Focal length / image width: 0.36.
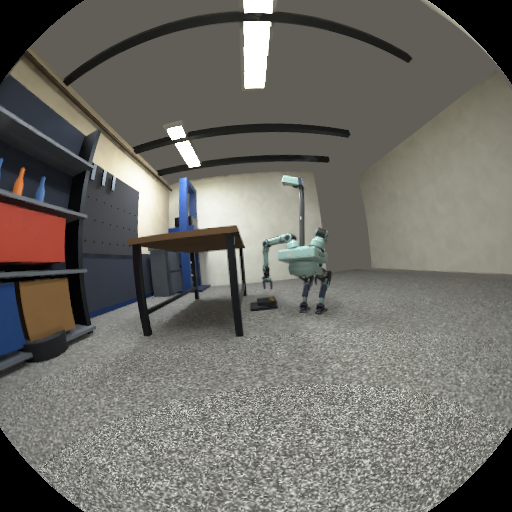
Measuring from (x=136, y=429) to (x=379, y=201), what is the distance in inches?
234.64

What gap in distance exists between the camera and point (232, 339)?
4.268ft

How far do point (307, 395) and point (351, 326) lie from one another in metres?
0.830

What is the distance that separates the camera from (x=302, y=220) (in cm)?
172.0

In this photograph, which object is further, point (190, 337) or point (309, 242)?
point (309, 242)

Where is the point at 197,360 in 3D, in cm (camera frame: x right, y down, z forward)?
(-35.8, 64.0, 97.7)

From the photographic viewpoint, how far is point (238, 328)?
1.352 metres

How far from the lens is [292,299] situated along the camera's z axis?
246.2 cm

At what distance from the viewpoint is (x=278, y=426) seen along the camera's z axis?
0.448 m

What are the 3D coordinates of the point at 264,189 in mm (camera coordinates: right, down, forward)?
(232, -1812, 4843)

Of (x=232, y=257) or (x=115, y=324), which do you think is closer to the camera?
(x=232, y=257)

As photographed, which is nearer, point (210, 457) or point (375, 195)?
point (210, 457)

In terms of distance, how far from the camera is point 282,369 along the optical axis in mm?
840

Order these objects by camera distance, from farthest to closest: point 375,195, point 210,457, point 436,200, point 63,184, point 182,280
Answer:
point 375,195
point 182,280
point 436,200
point 63,184
point 210,457

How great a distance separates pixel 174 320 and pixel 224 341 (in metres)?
0.858

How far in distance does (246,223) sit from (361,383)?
177.27 inches

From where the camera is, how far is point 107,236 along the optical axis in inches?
85.36

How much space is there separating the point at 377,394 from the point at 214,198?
506.4 centimetres

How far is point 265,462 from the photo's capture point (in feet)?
0.959

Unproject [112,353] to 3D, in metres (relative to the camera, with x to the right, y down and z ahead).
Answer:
(-1.028, 0.699, 0.921)

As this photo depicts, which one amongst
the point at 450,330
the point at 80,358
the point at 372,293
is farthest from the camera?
the point at 372,293

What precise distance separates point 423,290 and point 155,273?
14.711 feet

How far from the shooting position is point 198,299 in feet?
9.811
